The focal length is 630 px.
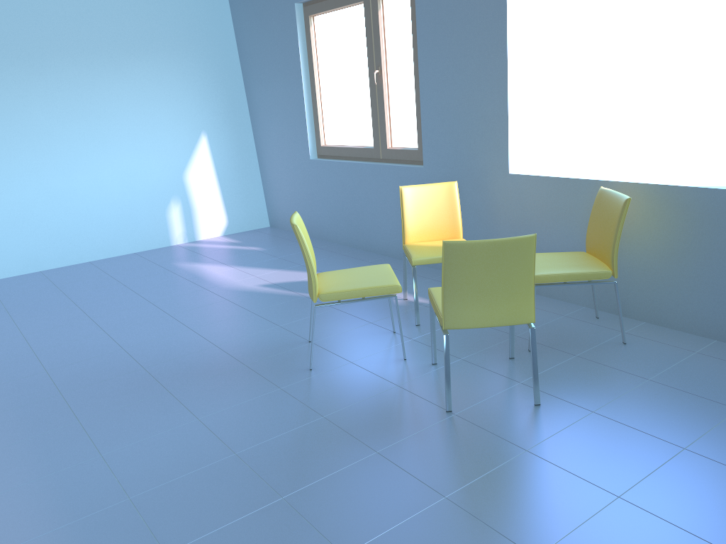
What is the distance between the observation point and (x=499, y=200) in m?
3.83

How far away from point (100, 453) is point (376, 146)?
122 inches

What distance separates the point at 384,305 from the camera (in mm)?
3781

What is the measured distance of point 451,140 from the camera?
13.3ft

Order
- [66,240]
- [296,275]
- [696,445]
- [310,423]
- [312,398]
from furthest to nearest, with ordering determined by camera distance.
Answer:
[66,240] → [296,275] → [312,398] → [310,423] → [696,445]

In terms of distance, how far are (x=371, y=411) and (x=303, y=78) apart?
3.56m

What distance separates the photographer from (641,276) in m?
3.18

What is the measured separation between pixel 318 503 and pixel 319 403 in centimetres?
67

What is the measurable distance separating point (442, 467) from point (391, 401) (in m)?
0.51

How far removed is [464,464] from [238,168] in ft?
15.2

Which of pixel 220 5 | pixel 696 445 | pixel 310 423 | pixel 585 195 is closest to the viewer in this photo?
pixel 696 445

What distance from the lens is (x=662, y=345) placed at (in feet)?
9.64

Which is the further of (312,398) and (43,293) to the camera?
(43,293)

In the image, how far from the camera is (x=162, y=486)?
2.15 meters

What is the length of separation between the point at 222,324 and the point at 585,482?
2.30m

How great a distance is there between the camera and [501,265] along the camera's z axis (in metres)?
2.33

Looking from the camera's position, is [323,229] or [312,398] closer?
[312,398]

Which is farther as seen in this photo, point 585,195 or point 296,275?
point 296,275

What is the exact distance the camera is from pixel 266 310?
3.86 m

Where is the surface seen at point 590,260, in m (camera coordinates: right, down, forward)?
(1.11, -0.06, 3.07)

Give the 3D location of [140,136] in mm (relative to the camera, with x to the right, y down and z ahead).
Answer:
(-1982, -1211, 5608)

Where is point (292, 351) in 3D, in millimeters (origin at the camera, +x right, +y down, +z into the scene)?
(-360, 407, 3208)

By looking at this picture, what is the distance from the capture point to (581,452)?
2155 mm
